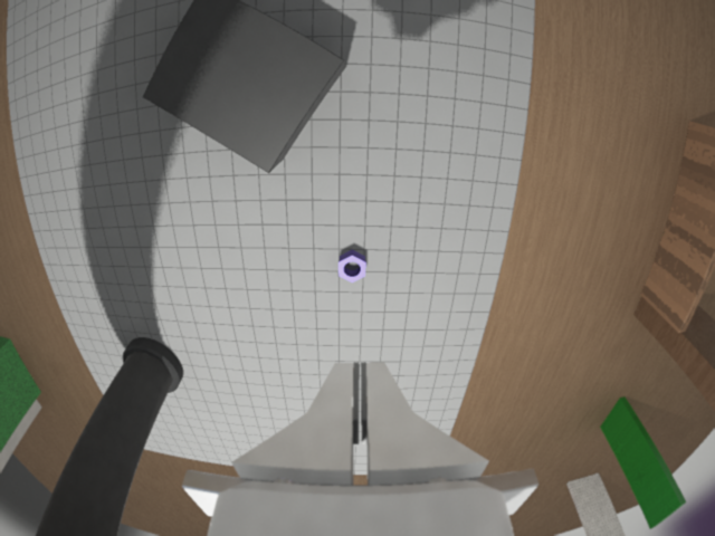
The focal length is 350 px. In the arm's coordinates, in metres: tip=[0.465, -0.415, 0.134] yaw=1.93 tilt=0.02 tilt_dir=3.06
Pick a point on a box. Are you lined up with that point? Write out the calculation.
Box: pixel (242, 78)
Spot straight below the gripper: (356, 197)
Gap right in the picture ≈ -0.079 m
Gap up in the picture ≈ 0.109 m
Picture right, in the arm's axes = (cos(yaw), sin(yaw)) = (cos(1.93), sin(1.93)) = (-0.352, 0.936)
Picture up, in the arm's axes = (-sin(yaw), cos(yaw)) = (-0.936, -0.352)
Move = gap right · picture right + gap up · picture up = -0.079 · (-0.352, 0.936) + 0.109 · (-0.936, -0.352) = (-0.074, -0.112) m
Target = tip + move = (0.465, -0.415) + (-0.074, -0.112) = (0.391, -0.527) m
Length of the move = √((-0.074)² + (-0.112)²) = 0.134 m
Lined up (within 0.02 m)? 0.134 ≥ 0.02, so no
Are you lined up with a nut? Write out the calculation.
Nut: pixel (355, 273)
Spot straight below the gripper: (356, 197)
Gap right in the picture ≈ 0.000 m
Gap up in the picture ≈ -0.075 m
Picture right, in the arm's axes = (cos(yaw), sin(yaw)) = (cos(1.93), sin(1.93)) = (-0.352, 0.936)
Picture up, in the arm's axes = (-sin(yaw), cos(yaw)) = (-0.936, -0.352)
Move = gap right · picture right + gap up · picture up = 0.000 · (-0.352, 0.936) + (-0.075) · (-0.936, -0.352) = (0.070, 0.026) m
Target = tip + move = (0.465, -0.415) + (0.070, 0.026) = (0.535, -0.389) m
Length of the move = √(0.070² + 0.026²) = 0.075 m
Lined up (within 0.02 m)? 0.075 ≥ 0.02, so no
